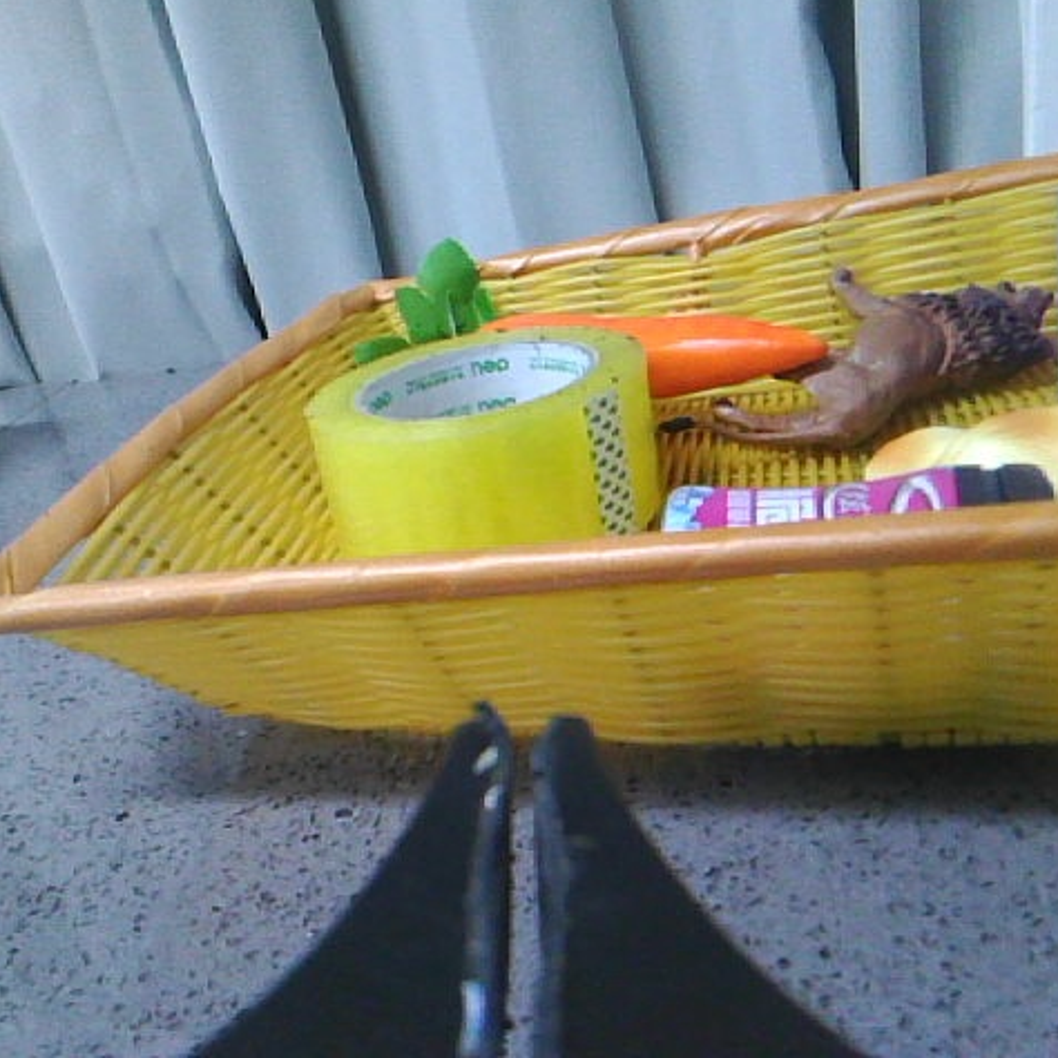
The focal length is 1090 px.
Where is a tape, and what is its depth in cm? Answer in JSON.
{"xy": [481, 440], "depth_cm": 30.9}
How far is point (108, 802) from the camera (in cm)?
28.0
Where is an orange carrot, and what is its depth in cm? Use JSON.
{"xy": [666, 347], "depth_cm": 38.0}
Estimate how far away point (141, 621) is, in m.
0.231
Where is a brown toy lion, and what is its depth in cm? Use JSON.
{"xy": [911, 362], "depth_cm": 36.9}
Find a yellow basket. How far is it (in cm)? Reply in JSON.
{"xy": [521, 659], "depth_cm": 22.3}
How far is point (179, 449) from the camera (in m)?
0.343
